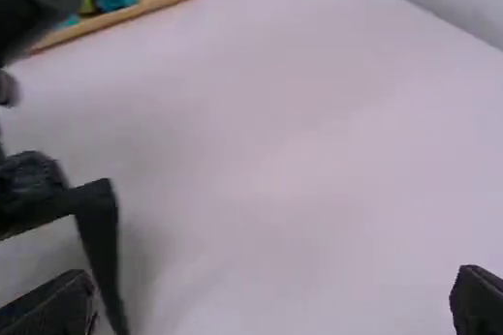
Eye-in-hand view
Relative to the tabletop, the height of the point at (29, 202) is 0.084 meters.
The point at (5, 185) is 0.091 meters above the tabletop.
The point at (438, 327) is 0.000 meters above the tabletop.
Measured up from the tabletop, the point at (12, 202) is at 0.087 meters.
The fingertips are 0.122 meters off the tabletop.
